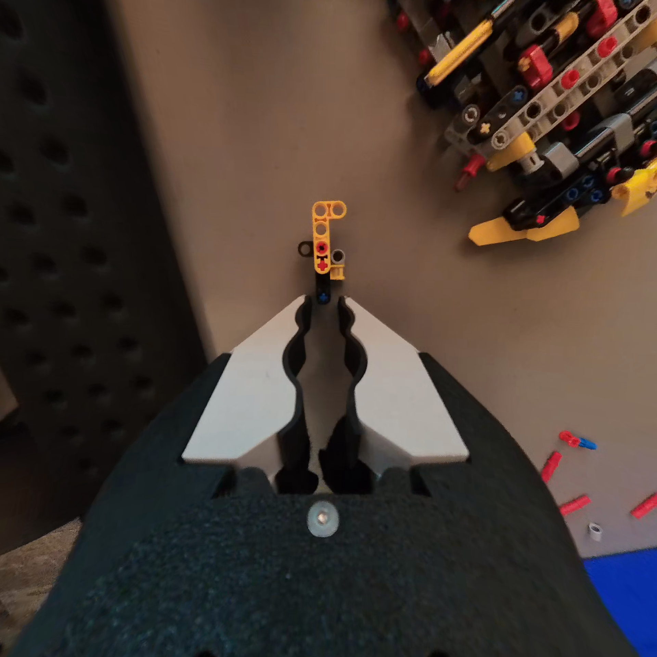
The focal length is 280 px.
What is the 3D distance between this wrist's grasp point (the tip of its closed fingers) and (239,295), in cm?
4.9

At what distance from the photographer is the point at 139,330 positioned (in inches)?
5.45

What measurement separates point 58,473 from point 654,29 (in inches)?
13.78

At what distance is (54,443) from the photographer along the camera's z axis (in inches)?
5.98

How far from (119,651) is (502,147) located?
0.570 feet

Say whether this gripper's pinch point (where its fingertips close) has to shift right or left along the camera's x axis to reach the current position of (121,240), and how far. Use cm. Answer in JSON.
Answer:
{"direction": "left", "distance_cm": 9.5}

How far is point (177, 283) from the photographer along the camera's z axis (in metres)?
0.14

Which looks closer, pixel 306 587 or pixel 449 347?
pixel 306 587

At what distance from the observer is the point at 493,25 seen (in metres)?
0.09

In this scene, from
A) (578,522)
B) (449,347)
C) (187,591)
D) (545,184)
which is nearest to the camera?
(187,591)

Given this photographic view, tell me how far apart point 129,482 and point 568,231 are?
19.6 centimetres

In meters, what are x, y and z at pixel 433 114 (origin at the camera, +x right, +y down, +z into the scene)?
(0.051, -0.105, 0.135)

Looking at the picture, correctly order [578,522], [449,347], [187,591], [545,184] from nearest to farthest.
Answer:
[187,591] < [545,184] < [449,347] < [578,522]

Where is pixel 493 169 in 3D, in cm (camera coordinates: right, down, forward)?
(8.0, -7.7, 13.4)

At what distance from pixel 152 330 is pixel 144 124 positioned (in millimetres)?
99

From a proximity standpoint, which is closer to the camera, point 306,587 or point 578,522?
point 306,587

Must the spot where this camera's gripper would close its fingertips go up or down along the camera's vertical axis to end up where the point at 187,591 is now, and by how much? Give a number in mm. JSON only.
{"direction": "down", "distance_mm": 55}

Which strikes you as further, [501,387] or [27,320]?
[501,387]

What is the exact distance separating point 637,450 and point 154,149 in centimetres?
35.0

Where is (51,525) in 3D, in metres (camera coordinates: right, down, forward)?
(-0.212, 0.150, 0.210)

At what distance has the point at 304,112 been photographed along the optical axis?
133mm

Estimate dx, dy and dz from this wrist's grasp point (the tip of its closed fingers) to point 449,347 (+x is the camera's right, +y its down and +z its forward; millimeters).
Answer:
(74, 27, 15)

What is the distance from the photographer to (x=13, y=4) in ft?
0.34

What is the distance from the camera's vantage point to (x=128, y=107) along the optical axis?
0.410 ft

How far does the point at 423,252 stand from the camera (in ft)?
0.50

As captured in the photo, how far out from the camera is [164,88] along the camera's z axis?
0.421 ft

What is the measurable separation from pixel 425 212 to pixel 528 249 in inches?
2.46
